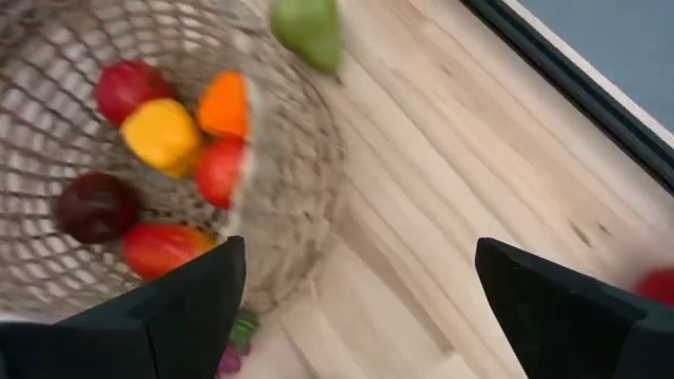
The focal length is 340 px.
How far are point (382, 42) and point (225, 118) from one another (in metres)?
0.20

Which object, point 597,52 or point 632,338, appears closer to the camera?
point 632,338

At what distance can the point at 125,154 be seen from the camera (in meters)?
0.44

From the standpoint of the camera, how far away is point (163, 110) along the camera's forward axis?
368mm

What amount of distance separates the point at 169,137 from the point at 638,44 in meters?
0.49

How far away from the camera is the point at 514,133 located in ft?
1.16

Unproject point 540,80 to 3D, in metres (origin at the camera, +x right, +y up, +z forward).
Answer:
(0.217, 0.116, 0.355)

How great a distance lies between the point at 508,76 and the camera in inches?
14.30

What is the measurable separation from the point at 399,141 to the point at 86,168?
0.40 metres

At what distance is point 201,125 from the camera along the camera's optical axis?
36.2 centimetres

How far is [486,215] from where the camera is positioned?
0.35 meters

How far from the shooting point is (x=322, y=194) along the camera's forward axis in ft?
1.25

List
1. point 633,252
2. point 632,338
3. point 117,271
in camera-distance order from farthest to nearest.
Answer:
point 117,271, point 633,252, point 632,338

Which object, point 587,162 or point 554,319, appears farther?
point 587,162

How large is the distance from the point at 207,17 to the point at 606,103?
16.00 inches

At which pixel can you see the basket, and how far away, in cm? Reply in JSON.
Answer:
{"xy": [158, 167], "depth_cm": 36.9}

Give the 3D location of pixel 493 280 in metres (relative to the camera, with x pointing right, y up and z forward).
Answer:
(0.046, -0.025, 0.097)

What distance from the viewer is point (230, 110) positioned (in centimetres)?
35.3
